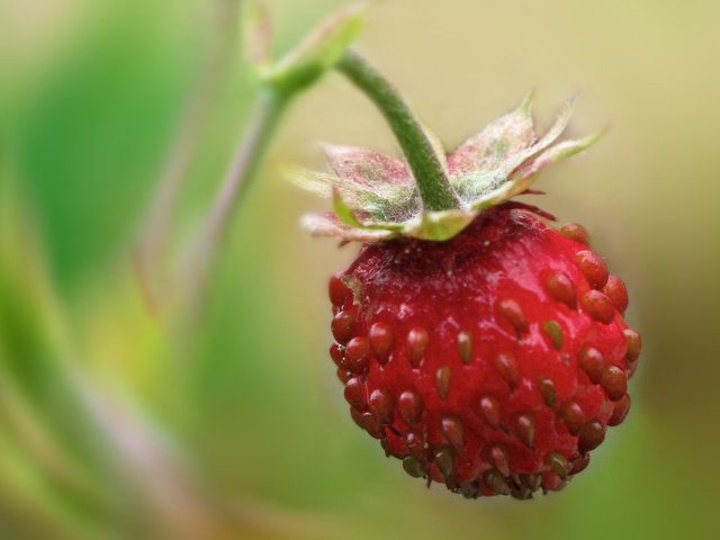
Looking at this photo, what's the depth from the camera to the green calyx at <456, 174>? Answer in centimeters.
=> The depth is 6.1 cm.
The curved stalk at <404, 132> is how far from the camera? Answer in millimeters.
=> Close to 58 mm.
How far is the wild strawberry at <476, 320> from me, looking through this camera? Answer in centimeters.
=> The wild strawberry at <476, 320> sits about 5.8 cm away.
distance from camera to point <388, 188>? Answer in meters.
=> 0.061 m, roughly.
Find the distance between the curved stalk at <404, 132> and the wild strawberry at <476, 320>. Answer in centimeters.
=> The distance is about 0.7 cm.
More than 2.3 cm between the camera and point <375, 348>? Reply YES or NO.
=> YES.
